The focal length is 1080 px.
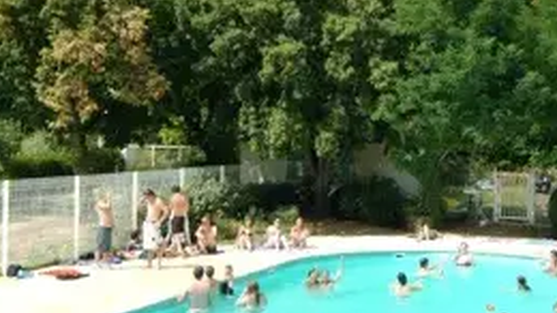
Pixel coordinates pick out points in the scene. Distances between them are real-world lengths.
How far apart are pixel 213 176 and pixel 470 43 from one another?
8128mm

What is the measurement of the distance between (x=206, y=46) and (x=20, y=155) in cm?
771

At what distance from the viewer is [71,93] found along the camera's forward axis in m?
30.1

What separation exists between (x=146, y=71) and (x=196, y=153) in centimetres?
490

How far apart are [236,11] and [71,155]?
8024 millimetres

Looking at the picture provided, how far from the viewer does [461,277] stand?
25.6m

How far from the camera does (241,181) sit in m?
33.2

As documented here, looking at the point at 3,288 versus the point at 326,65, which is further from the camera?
the point at 326,65

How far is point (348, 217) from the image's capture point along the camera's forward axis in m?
33.5

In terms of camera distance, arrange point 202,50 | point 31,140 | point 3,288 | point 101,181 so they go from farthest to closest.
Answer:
point 31,140
point 202,50
point 101,181
point 3,288

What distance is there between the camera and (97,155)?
3495cm

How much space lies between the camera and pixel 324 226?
3240 cm

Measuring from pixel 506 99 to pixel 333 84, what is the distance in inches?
194

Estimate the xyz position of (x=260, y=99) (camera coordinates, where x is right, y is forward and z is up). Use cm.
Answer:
(-51, 3075, 161)

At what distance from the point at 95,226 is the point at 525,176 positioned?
13321 mm

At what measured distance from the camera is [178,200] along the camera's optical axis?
26.6 meters

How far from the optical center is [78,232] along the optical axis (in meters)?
25.8

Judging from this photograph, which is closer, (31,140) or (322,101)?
(322,101)

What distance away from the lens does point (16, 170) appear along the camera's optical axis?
34180 millimetres

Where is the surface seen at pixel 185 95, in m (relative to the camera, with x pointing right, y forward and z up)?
(-2.83, 33.28, 1.87)

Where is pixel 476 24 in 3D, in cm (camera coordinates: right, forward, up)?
(535, 2879, 355)

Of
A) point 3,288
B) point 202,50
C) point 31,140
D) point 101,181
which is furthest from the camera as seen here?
point 31,140

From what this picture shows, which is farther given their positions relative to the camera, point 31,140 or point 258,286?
point 31,140
